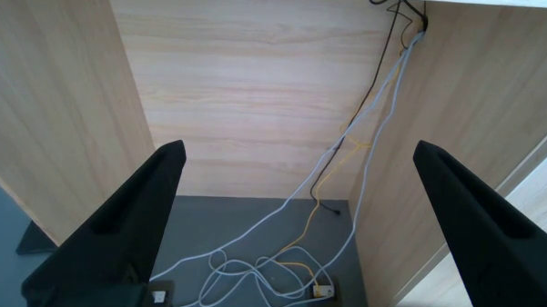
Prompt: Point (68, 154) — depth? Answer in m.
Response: 0.617 metres

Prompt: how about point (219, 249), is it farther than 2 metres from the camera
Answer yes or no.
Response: no

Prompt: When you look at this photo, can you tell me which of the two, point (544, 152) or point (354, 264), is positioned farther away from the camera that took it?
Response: point (354, 264)

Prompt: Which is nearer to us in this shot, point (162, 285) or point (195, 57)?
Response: point (195, 57)

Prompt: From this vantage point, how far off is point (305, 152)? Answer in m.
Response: 1.073 metres

